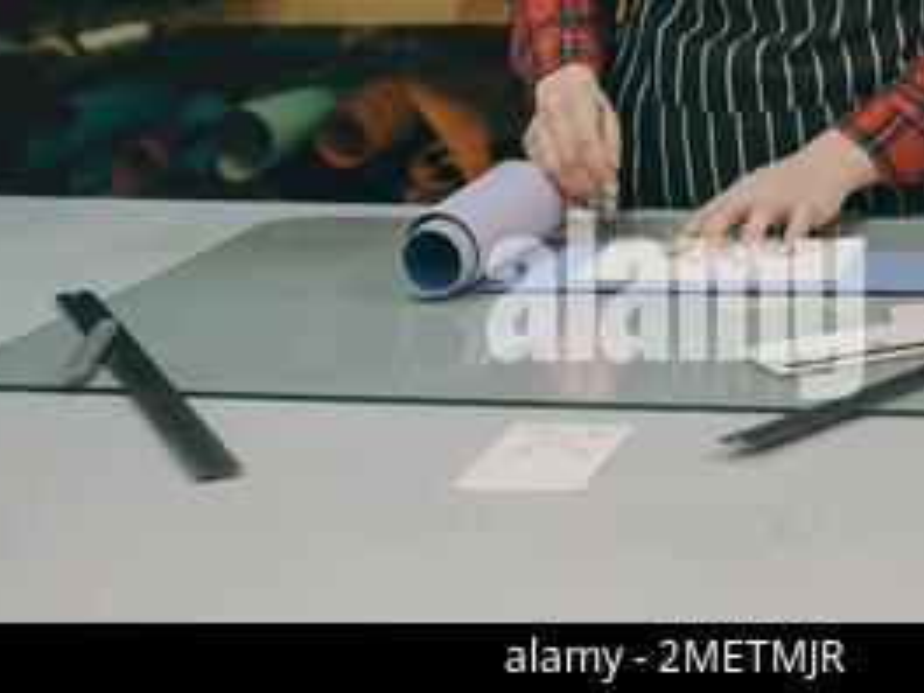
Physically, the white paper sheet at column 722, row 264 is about 0.3 m in length.
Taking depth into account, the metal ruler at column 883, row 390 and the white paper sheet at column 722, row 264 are 0.5 m apart.
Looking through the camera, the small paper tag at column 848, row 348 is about 2.2 m away.
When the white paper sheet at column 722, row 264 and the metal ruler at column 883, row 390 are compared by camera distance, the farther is the white paper sheet.
